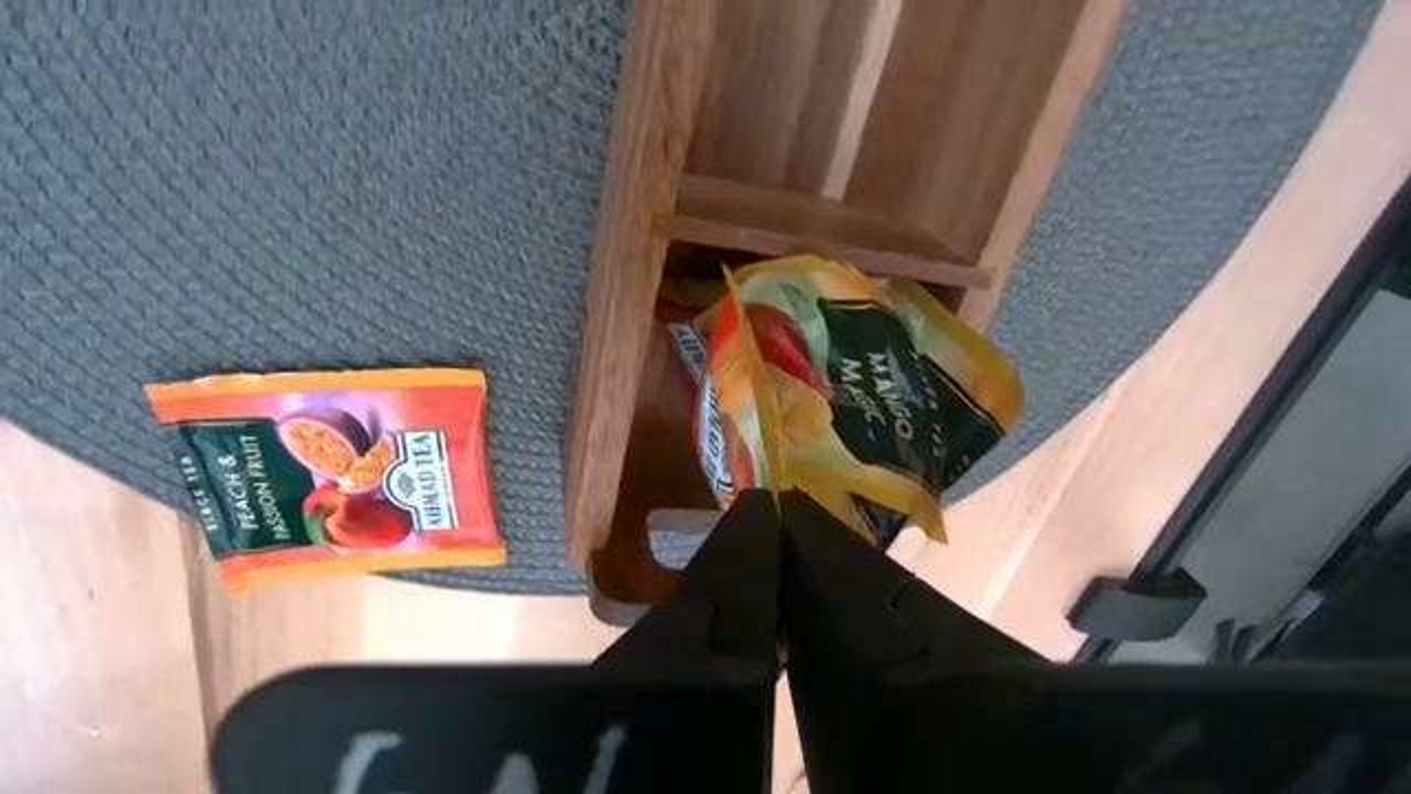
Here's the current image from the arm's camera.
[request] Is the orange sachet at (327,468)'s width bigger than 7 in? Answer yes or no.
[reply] no
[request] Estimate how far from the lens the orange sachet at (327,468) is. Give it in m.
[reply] Estimated at 0.185 m.
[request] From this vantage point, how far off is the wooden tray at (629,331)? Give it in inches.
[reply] The camera is 5.3 in from the wooden tray at (629,331).
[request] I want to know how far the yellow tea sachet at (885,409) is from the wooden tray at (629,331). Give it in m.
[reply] Somewhere around 0.050 m.
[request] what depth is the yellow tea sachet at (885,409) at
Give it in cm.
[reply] Approximately 13.2 cm.
